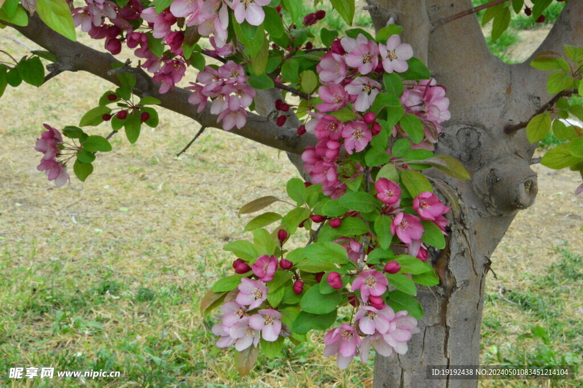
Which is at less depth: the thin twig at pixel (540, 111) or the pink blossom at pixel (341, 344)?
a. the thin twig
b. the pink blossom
b

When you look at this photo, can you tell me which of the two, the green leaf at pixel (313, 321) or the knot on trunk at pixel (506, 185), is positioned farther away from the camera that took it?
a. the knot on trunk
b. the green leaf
a

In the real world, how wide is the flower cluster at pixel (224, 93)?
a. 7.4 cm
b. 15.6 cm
a

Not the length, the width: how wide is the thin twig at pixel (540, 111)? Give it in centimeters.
0.6 cm

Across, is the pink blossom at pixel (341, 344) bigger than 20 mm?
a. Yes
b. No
a

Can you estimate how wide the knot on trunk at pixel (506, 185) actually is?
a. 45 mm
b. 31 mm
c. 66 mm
c

